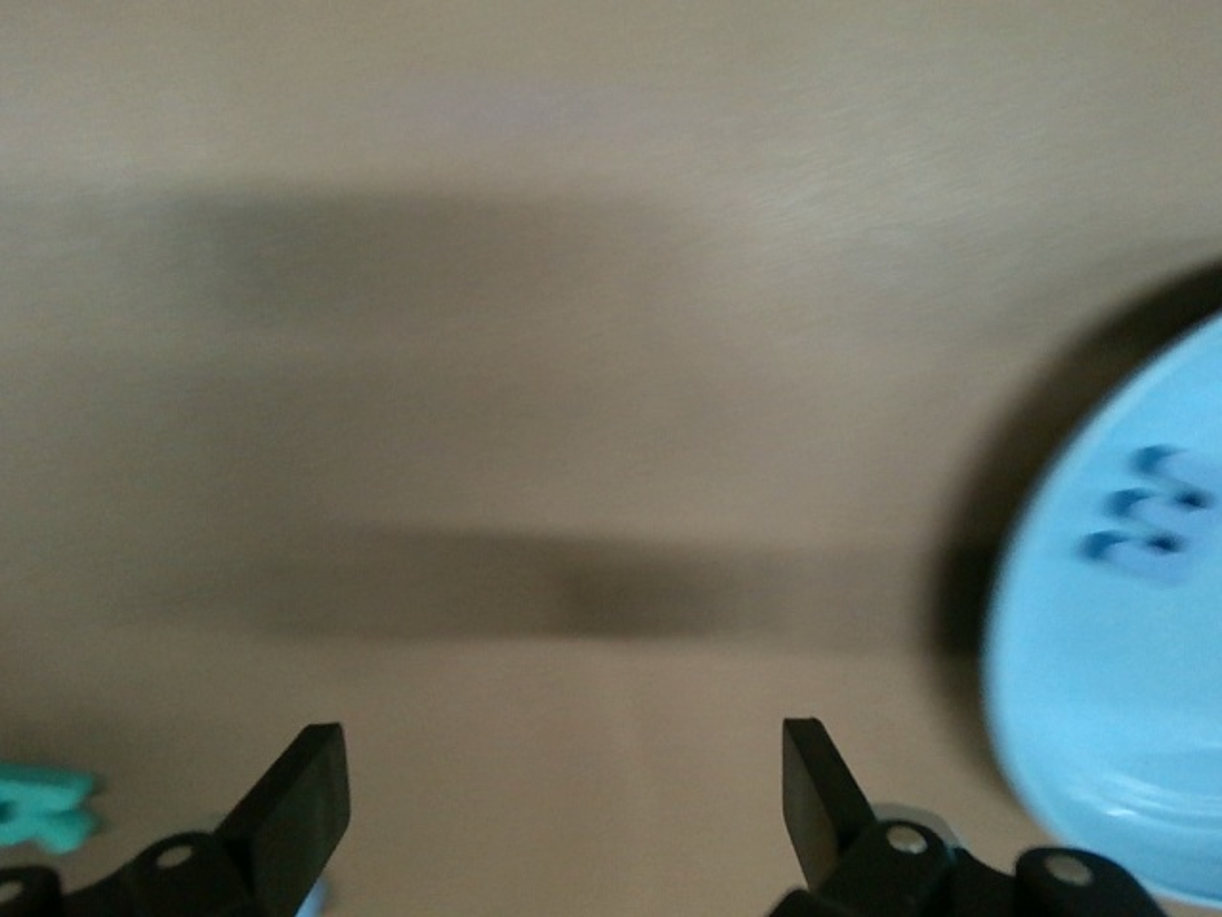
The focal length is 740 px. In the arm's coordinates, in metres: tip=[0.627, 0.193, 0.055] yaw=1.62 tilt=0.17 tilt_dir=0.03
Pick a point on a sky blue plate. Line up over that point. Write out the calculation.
Sky blue plate: pixel (1104, 616)
Spot straight below the gripper: (577, 608)
Offset right in the image ≈ 0.156 m
Offset up in the image ≈ -0.004 m
Image right, in the arm's axes = (cos(yaw), sin(yaw)) = (cos(1.62), sin(1.62)) = (-0.049, 0.999)
Image up, in the arm's axes = (-sin(yaw), cos(yaw)) = (-0.999, -0.049)
Move = offset right × image right + offset up × image up = 0.156 × (-0.049, 0.999) + (-0.004) × (-0.999, -0.049) = (-0.004, 0.156) m
Goal = tip + move = (0.627, 0.193) + (-0.004, 0.156) = (0.623, 0.349) m
Length of the move = √((-0.004)² + 0.156²) = 0.156 m
Lined up to begin with (within 0.02 m)? 0.156 ≥ 0.02, so no
